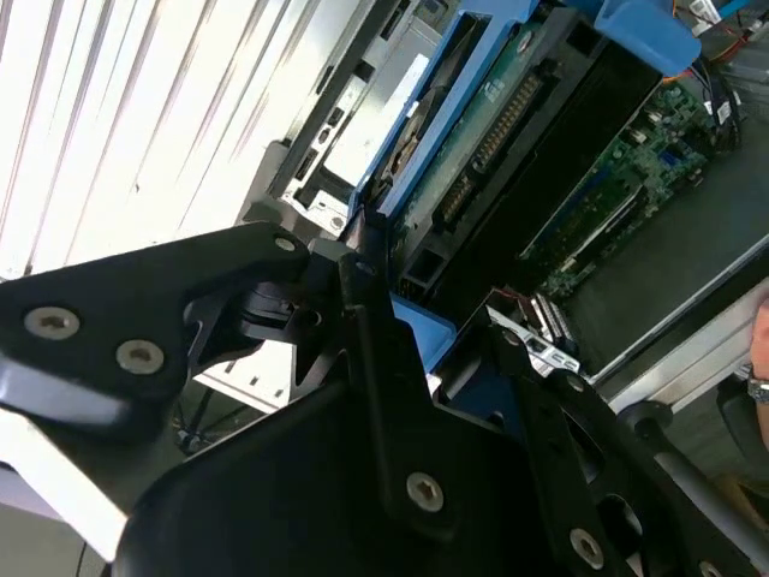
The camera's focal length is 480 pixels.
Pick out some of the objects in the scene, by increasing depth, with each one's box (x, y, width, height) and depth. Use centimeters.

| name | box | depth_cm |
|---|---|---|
| green circuit board | [391, 22, 155, 242] | 11.9 |
| green circuit board | [521, 84, 190, 214] | 47.6 |

